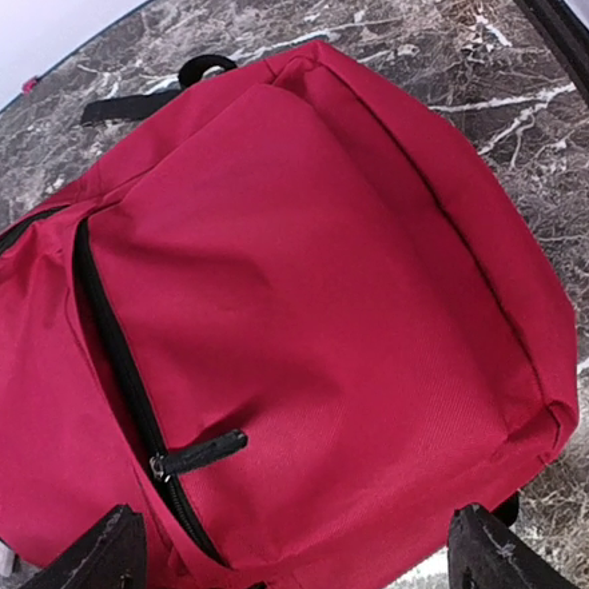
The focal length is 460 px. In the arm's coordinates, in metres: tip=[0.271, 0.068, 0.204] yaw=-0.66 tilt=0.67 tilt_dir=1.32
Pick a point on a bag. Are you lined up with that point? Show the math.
Bag: at (321, 286)
Where the gripper would land if lowered straight down: (366, 457)
Offset right in the picture: about -0.020 m
Offset up in the picture: about 0.075 m
Picture right, in the arm's axes = (cos(yaw), sin(yaw)) = (cos(-0.66), sin(-0.66)) = (0.790, -0.613)
Picture up, in the arm's axes = (-sin(yaw), cos(yaw)) = (0.613, 0.790)
Move = offset right * picture right + offset up * picture up = -0.020 * (0.790, -0.613) + 0.075 * (0.613, 0.790) = (0.030, 0.072) m
Target = tip + move = (0.271, 0.068) + (0.030, 0.072) = (0.301, 0.140) m
Distance to move = sqrt(0.030^2 + 0.072^2) = 0.078 m
Lined up (within 0.02 m)? 0.078 >= 0.02, so no
